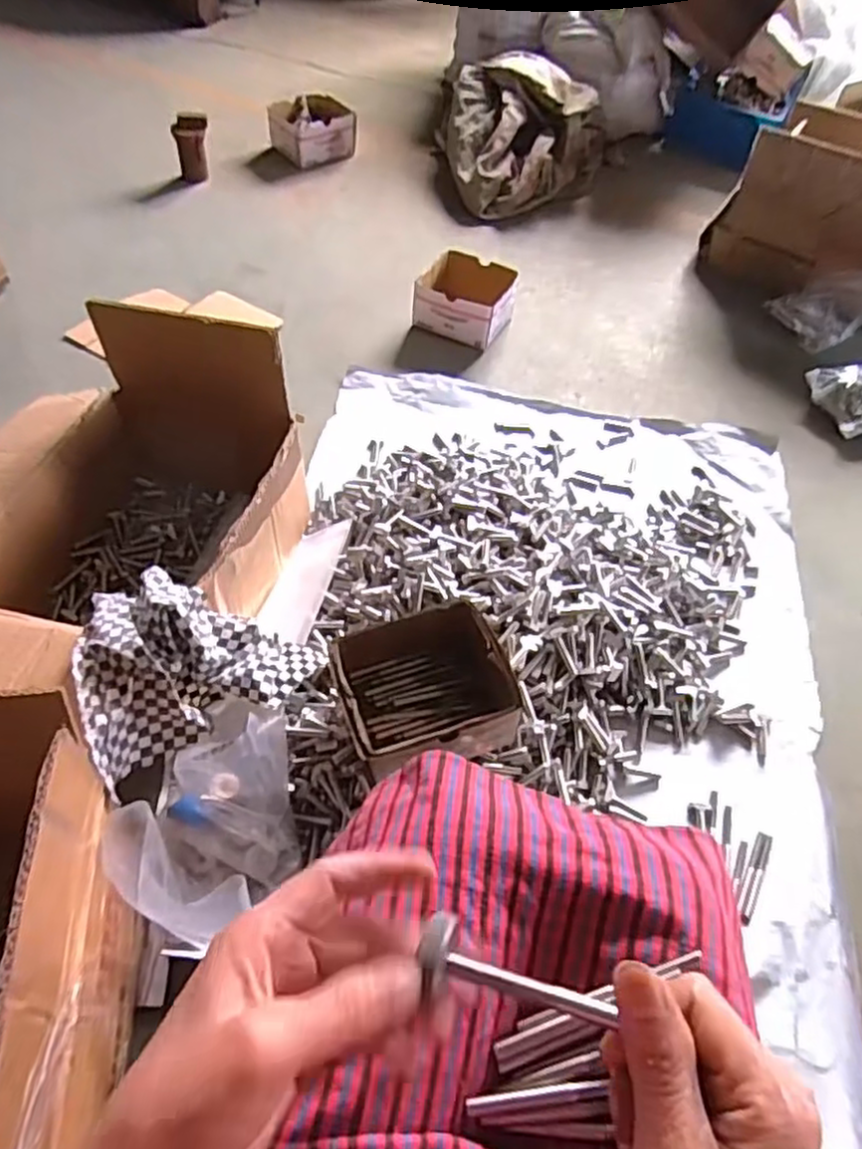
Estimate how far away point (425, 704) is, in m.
0.633
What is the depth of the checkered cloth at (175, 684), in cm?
65.2
